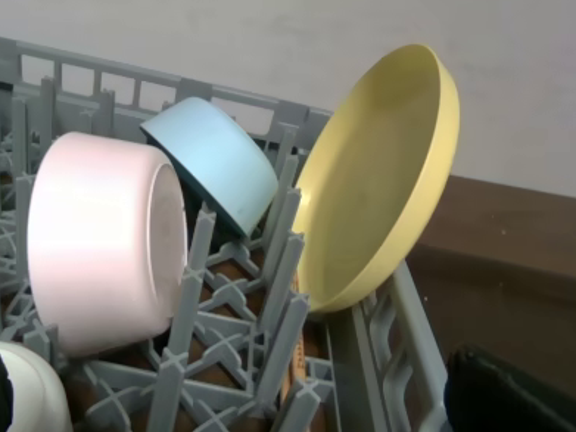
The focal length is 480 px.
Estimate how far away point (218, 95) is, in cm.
45.4
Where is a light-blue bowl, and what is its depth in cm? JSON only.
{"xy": [221, 162], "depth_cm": 32.3}
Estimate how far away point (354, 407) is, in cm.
25.4
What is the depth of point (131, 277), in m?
0.210
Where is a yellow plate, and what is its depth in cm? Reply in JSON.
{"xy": [374, 173], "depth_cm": 33.2}
